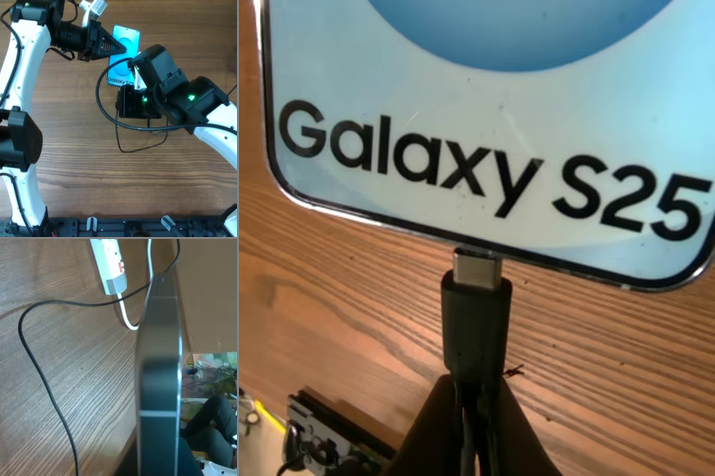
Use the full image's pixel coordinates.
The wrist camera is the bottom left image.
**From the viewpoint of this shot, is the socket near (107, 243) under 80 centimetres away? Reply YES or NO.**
YES.

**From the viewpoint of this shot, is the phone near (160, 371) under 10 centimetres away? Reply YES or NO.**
YES.

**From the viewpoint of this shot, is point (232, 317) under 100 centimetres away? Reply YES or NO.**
YES.

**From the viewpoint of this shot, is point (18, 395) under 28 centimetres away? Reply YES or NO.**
NO.

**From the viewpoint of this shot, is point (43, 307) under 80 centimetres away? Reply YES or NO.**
YES.

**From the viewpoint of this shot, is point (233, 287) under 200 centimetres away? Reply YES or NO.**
YES.

